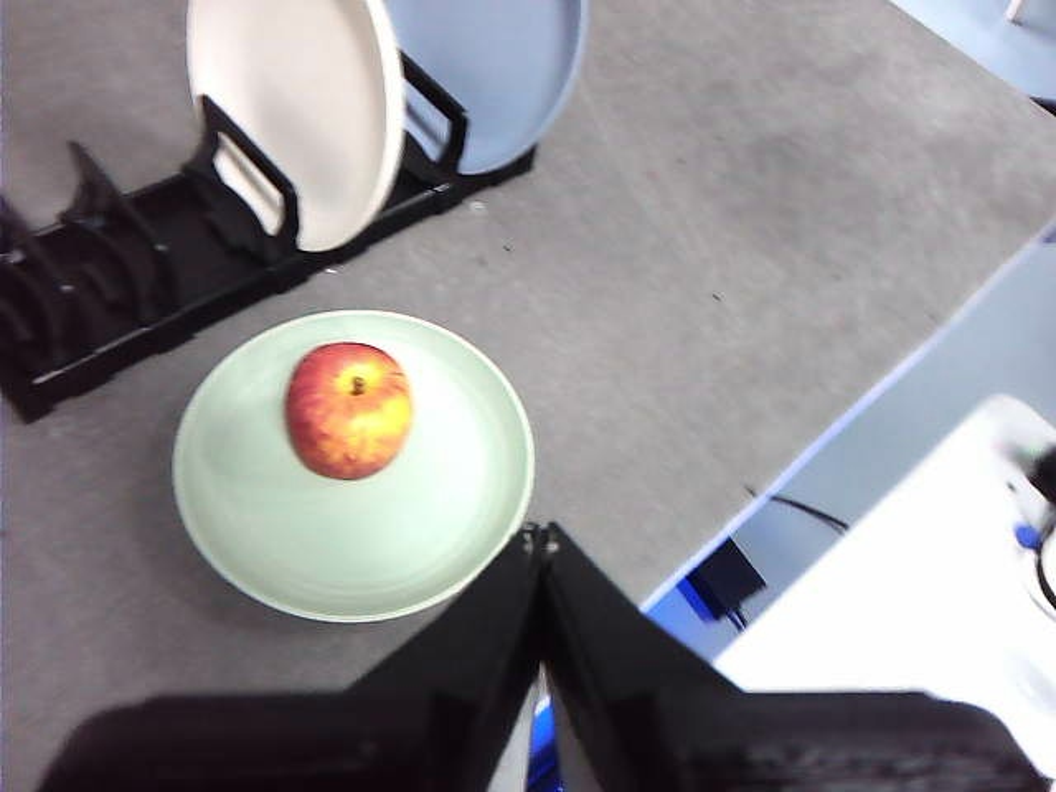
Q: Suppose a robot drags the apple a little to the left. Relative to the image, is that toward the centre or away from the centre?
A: Away from the centre
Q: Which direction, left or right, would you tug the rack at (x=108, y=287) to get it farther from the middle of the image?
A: Left
